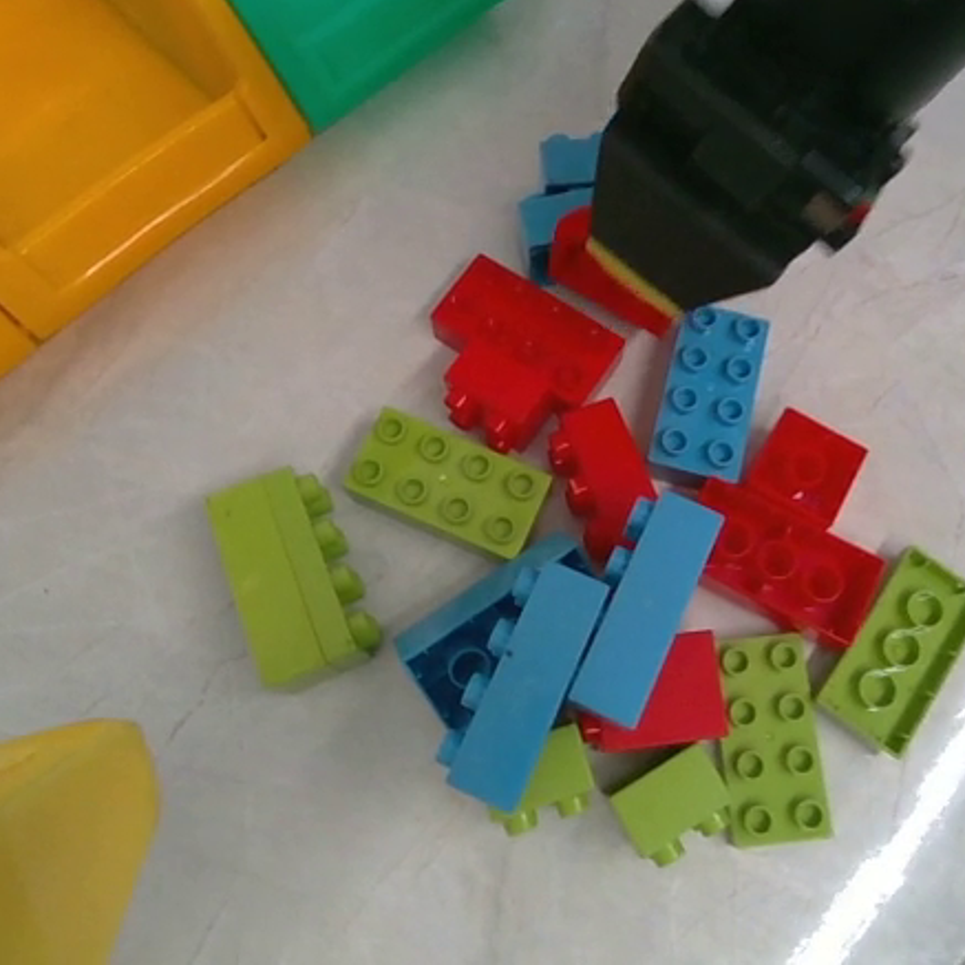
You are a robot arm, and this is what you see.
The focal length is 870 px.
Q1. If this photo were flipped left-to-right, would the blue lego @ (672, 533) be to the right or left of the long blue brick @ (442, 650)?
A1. left

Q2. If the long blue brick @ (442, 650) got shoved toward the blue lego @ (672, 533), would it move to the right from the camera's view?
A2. yes

